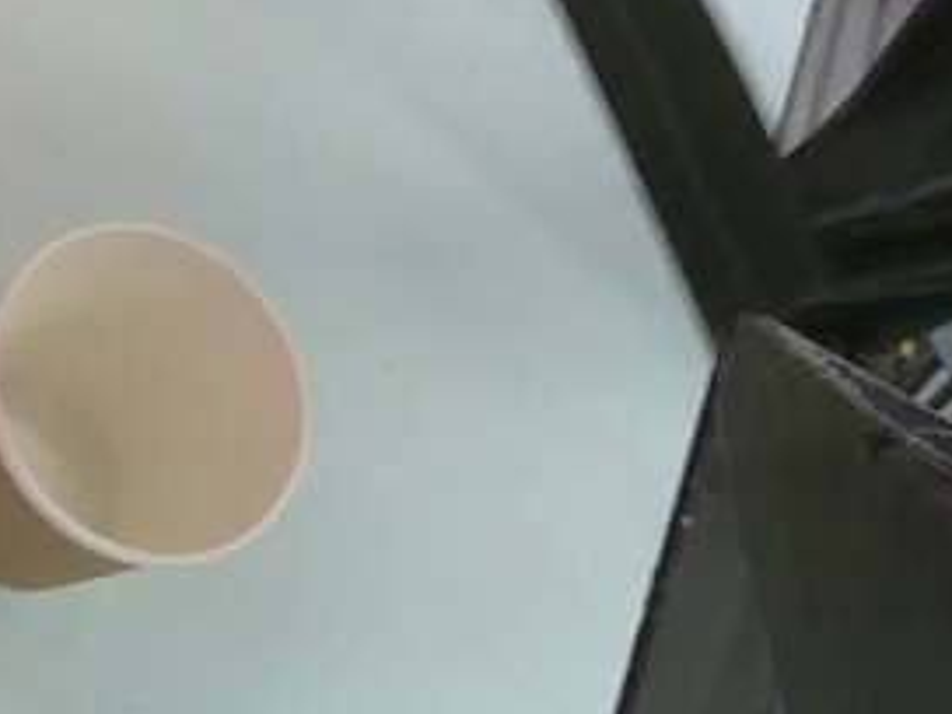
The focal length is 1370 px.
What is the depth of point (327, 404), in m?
0.479
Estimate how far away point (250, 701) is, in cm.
41.1
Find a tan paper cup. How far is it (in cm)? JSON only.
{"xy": [120, 428], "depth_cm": 41.2}
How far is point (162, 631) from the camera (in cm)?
40.5
